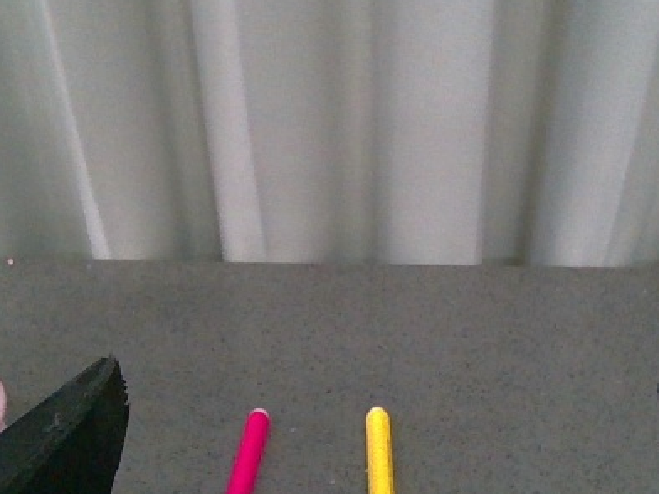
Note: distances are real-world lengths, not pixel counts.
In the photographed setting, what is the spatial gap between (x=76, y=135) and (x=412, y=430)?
380mm

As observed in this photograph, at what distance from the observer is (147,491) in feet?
1.390

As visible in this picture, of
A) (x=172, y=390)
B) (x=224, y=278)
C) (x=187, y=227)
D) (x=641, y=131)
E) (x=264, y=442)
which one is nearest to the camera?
(x=264, y=442)

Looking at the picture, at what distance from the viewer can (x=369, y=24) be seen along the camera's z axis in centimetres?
55.3

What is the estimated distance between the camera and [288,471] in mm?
434

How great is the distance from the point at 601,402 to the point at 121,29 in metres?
0.479

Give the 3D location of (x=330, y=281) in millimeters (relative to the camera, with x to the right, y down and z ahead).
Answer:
(1, 32, 624)

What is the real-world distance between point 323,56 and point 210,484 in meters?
0.348

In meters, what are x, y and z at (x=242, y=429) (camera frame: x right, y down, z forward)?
(-0.060, 0.126, 0.466)

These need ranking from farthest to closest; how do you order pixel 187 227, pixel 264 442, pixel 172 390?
1. pixel 187 227
2. pixel 172 390
3. pixel 264 442

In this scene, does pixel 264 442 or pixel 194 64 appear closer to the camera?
pixel 264 442

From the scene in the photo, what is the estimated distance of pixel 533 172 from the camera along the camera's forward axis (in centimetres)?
63.9

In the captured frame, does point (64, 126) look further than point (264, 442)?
Yes

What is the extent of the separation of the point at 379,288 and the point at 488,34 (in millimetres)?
238

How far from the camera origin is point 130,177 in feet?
2.066

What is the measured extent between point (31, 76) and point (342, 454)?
1.459ft

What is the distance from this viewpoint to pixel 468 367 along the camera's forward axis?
1.701 feet

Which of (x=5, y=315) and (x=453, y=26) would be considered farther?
(x=5, y=315)

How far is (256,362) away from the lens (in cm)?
52.7

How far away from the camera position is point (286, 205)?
63.0cm

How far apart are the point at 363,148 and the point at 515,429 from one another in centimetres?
29.0

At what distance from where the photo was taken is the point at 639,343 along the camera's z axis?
1.766ft

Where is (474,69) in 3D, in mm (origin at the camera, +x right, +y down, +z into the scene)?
(120, -147, 550)
